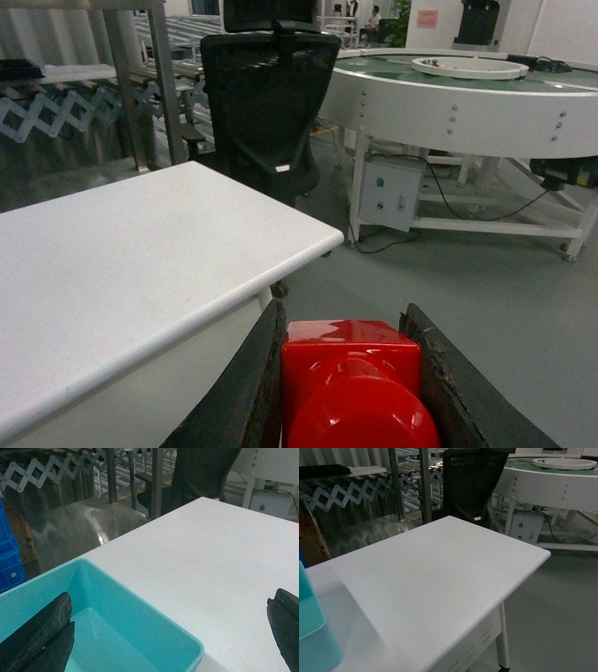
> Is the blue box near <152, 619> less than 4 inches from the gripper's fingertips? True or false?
false
